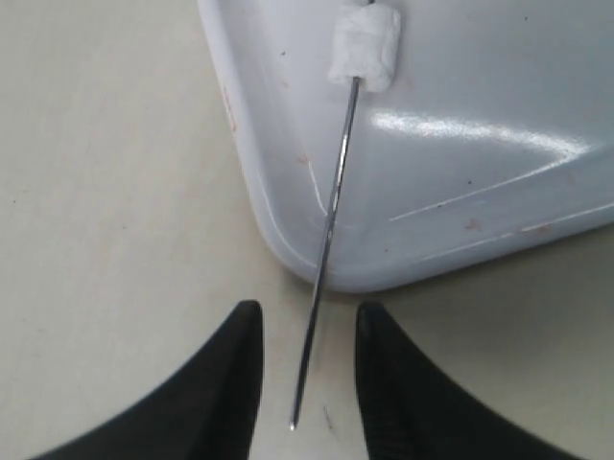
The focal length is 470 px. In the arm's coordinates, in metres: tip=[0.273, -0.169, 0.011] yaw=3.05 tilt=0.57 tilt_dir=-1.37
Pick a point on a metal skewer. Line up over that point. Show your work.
Metal skewer: at (331, 216)
Where the gripper would land: (325, 328)
Gap right in the picture ≈ 0.002 m
Gap up in the picture ≈ 0.034 m
Picture right, in the arm's axes = (cos(yaw), sin(yaw)) = (cos(3.05), sin(3.05)) = (-0.996, 0.091)
Picture up, in the arm's axes = (-sin(yaw), cos(yaw)) = (-0.091, -0.996)
Move = gap right · picture right + gap up · picture up = 0.002 · (-0.996, 0.091) + 0.034 · (-0.091, -0.996) = (-0.005, -0.034) m
Goal = tip + move = (0.273, -0.169) + (-0.005, -0.034) = (0.268, -0.203) m
Distance to move = √((-0.005)² + (-0.034)²) = 0.034 m
Lined up already (within 0.02 m)? 0.034 ≥ 0.02, so no
